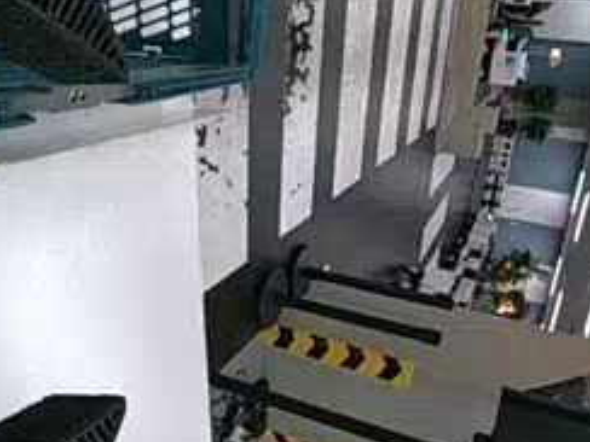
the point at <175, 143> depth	1.8 feet
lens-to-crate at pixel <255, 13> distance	1.1 feet
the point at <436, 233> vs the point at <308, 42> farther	the point at <436, 233>
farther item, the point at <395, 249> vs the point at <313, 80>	the point at <395, 249>
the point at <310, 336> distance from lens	8.7 feet
